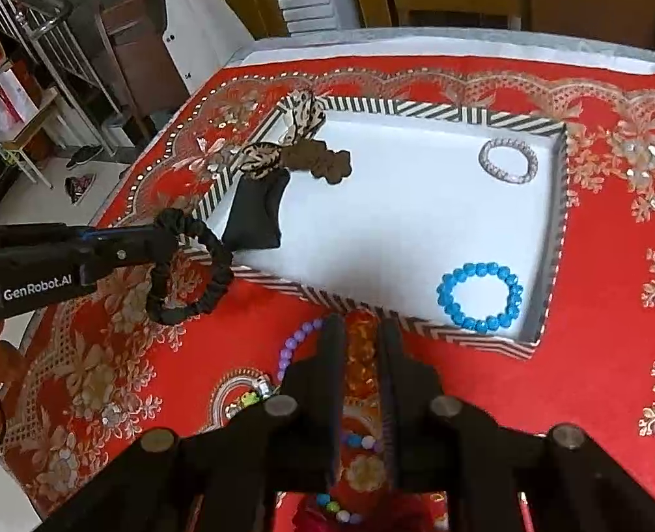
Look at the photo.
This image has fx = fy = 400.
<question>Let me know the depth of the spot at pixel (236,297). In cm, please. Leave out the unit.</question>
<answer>35.9</answer>
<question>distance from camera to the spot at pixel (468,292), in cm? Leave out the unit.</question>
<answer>29.6</answer>
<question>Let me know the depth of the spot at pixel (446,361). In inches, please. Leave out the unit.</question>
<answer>10.8</answer>
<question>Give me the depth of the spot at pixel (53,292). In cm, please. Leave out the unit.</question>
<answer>13.3</answer>
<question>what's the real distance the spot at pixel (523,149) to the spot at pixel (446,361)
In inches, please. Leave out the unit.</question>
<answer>8.8</answer>
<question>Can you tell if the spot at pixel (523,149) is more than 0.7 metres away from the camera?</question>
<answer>No.</answer>
